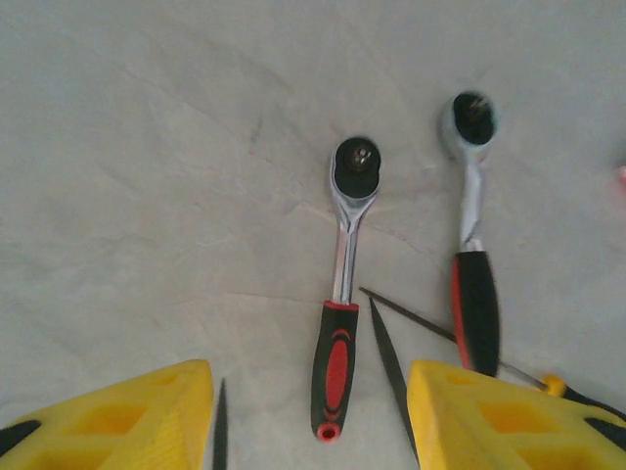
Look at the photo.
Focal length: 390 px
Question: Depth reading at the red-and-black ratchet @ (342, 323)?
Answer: 0.181 metres

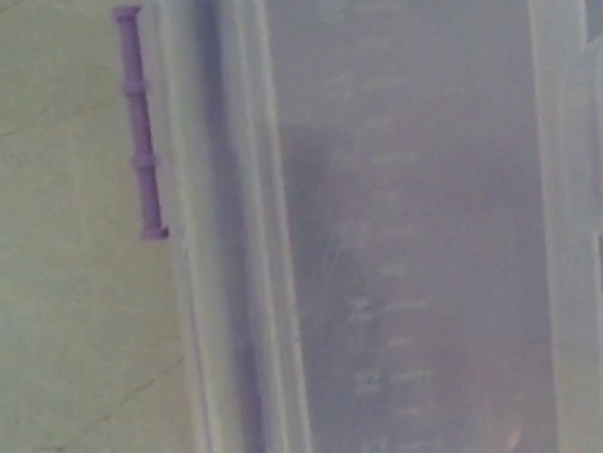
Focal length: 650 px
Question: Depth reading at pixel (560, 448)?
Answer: 0.202 metres

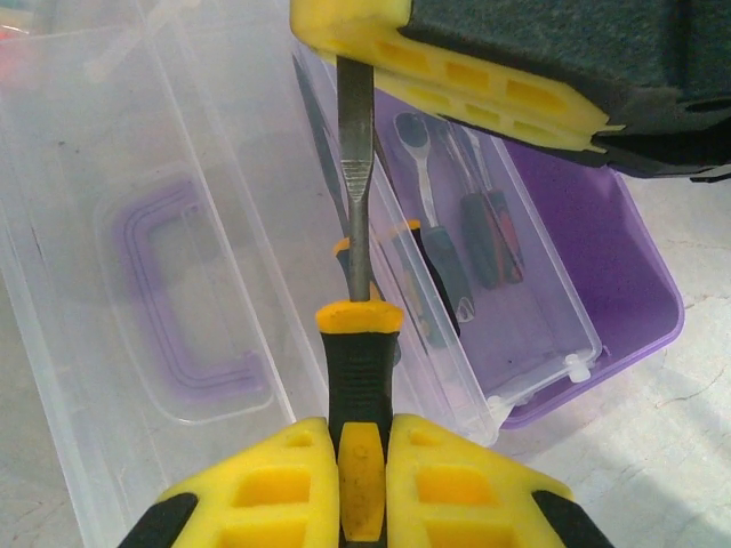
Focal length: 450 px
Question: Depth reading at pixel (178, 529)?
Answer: 0.055 metres

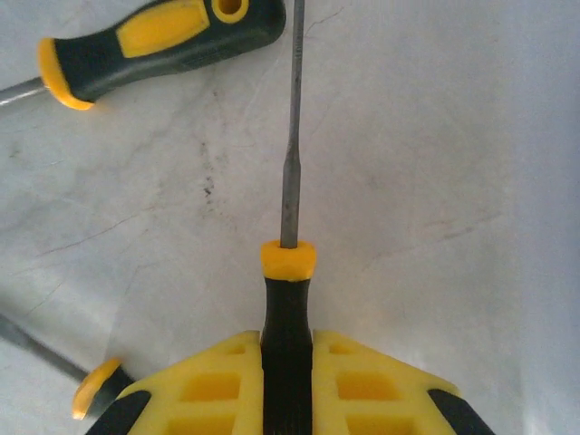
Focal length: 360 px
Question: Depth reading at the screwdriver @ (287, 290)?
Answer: 0.076 metres

